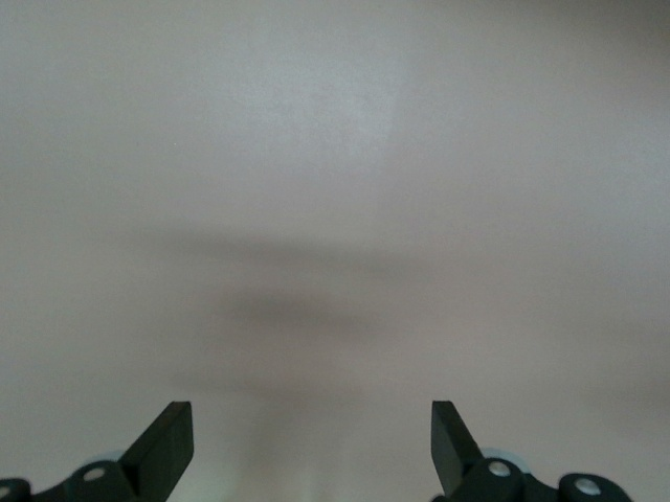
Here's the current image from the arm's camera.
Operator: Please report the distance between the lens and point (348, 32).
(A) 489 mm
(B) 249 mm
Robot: (A) 489 mm
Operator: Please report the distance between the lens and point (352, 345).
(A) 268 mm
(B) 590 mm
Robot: (B) 590 mm
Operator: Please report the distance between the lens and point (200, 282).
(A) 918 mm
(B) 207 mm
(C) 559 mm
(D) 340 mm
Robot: (C) 559 mm
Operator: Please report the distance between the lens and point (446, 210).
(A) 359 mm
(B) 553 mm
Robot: (B) 553 mm
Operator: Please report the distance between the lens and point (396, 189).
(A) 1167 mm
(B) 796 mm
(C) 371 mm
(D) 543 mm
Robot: (D) 543 mm
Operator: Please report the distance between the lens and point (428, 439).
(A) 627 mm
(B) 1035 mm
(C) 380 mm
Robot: (A) 627 mm
